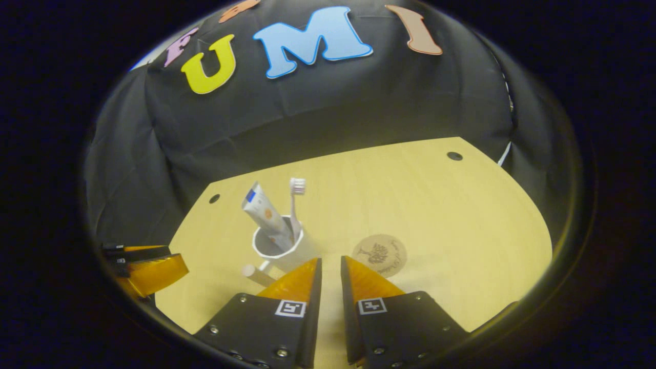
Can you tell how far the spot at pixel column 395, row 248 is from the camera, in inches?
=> 9.5
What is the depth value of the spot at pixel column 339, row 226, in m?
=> 0.314
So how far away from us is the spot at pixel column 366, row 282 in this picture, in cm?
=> 10.1
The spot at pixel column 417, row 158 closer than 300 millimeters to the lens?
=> no
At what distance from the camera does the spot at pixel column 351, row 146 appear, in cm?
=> 54.5
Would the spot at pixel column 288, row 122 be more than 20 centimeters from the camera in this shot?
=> yes
